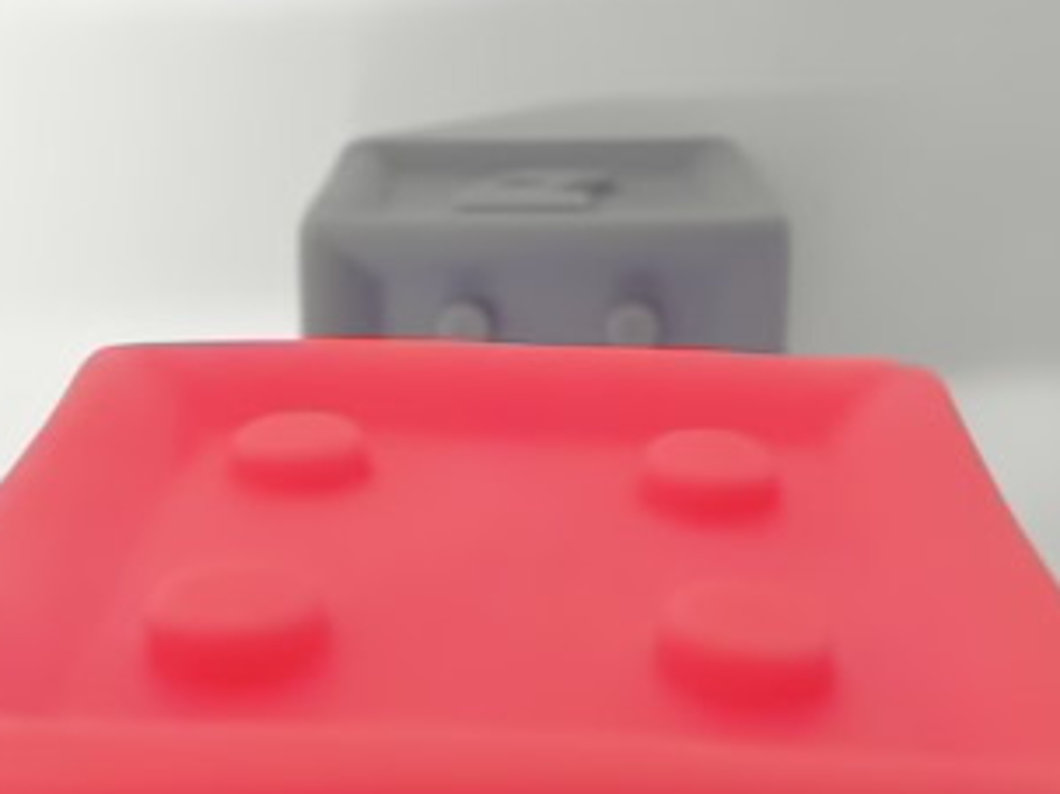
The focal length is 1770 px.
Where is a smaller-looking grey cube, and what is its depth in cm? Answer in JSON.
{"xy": [550, 243], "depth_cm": 19.7}
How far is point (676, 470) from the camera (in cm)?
9.0
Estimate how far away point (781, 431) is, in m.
0.101
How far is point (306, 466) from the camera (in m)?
0.090
